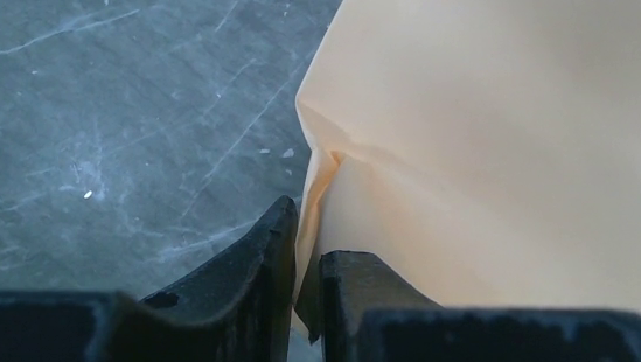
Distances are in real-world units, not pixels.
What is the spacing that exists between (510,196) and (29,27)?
0.909ft

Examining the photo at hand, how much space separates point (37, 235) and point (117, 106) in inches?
3.32

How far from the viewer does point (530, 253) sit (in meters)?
0.28

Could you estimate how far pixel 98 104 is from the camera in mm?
272

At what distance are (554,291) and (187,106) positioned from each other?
0.23 m

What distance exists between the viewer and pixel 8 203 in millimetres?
278

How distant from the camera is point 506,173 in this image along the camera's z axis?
0.28m

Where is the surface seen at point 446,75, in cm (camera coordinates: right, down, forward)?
(6.9, -5.7, 27.0)

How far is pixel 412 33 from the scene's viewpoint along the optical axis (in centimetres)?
26.8

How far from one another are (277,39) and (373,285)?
210 millimetres

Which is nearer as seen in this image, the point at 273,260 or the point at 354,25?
the point at 273,260

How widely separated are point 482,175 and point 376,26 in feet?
0.33

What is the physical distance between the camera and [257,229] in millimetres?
114

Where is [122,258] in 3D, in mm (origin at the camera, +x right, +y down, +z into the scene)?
(-110, 43, 284)

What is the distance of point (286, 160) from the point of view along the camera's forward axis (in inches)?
10.94

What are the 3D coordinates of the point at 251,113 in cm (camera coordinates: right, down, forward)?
(-3.7, -3.7, 27.4)

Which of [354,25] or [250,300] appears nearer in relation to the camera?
[250,300]

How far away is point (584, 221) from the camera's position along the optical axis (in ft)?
0.94

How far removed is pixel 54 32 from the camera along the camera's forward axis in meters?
0.27

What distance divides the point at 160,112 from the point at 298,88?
0.08m

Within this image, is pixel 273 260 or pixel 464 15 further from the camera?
pixel 464 15
